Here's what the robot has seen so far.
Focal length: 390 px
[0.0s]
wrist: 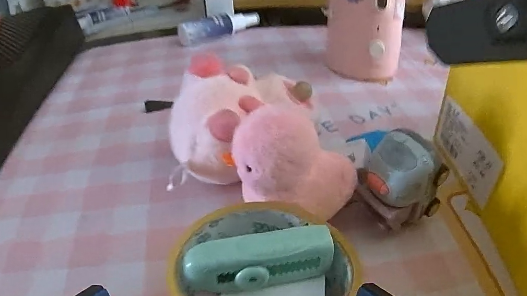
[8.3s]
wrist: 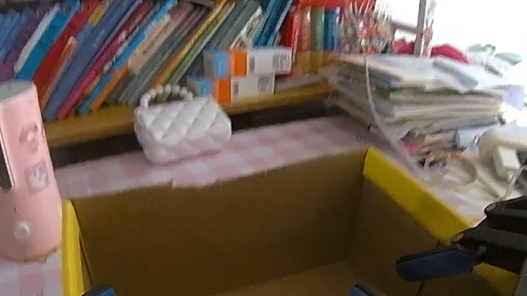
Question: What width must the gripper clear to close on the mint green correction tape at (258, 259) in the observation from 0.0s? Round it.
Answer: 1 inch

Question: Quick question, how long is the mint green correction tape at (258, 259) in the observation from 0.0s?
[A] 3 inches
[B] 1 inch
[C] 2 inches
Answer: [A]

